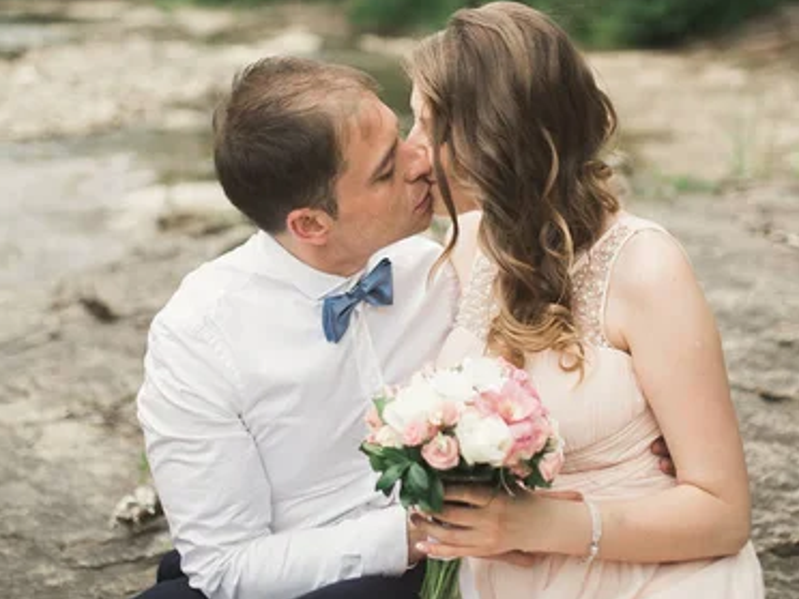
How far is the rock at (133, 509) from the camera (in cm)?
359.2
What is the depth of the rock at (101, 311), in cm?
565.2
